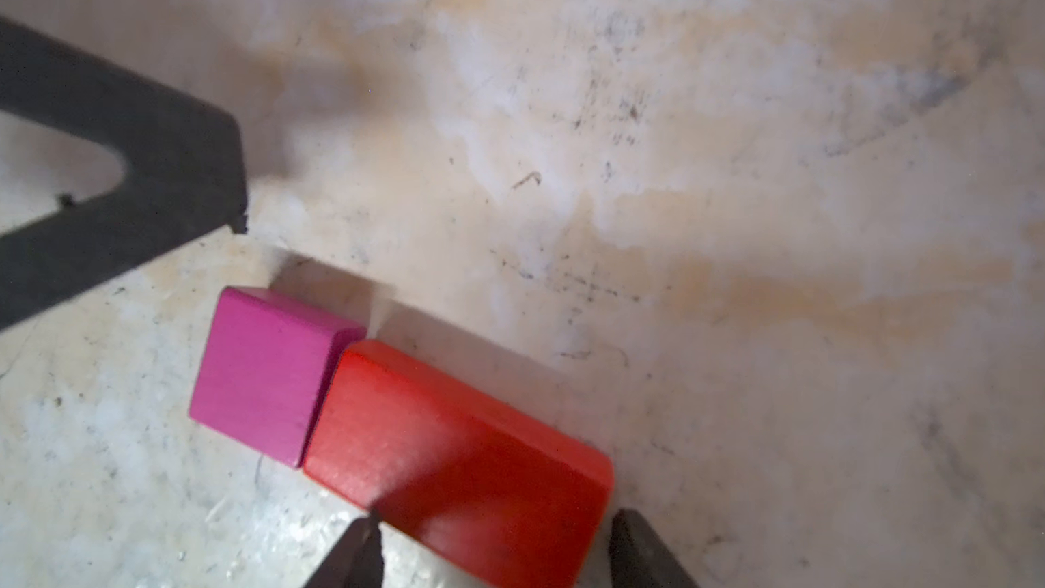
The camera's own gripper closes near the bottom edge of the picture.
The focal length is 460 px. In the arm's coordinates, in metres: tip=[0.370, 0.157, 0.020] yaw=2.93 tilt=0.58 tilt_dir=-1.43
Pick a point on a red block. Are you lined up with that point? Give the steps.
Red block: at (469, 476)
Where the gripper would land: (490, 555)
Gap right in the image ≈ -0.003 m
Gap up in the image ≈ 0.016 m
Image right, in the arm's axes = (cos(yaw), sin(yaw)) = (cos(2.93), sin(2.93)) = (-0.978, 0.210)
Image up, in the arm's axes = (-sin(yaw), cos(yaw)) = (-0.210, -0.978)
Move = gap right × image right + gap up × image up = -0.003 × (-0.978, 0.210) + 0.016 × (-0.210, -0.978) = (0.000, -0.016) m
New position = tip + move = (0.370, 0.157) + (0.000, -0.016) = (0.370, 0.141) m
Distance to move = √(0.000² + (-0.016)²) = 0.016 m
Lined up (within 0.02 m)? 0.016 < 0.02, so yes
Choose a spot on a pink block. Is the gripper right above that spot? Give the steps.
Pink block: at (278, 342)
Where the gripper would land: (490, 555)
Gap right in the image ≈ -0.047 m
Gap up in the image ≈ 0.040 m
Image right, in the arm's axes = (cos(yaw), sin(yaw)) = (cos(2.93), sin(2.93)) = (-0.978, 0.210)
Image up, in the arm's axes = (-sin(yaw), cos(yaw)) = (-0.210, -0.978)
Move = gap right × image right + gap up × image up = -0.047 × (-0.978, 0.210) + 0.040 × (-0.210, -0.978) = (0.038, -0.049) m
New position = tip + move = (0.370, 0.157) + (0.038, -0.049) = (0.408, 0.108) m
Distance to move = √(0.038² + (-0.049)²) = 0.062 m
Lined up (within 0.02 m)? 0.062 ≥ 0.02, so no
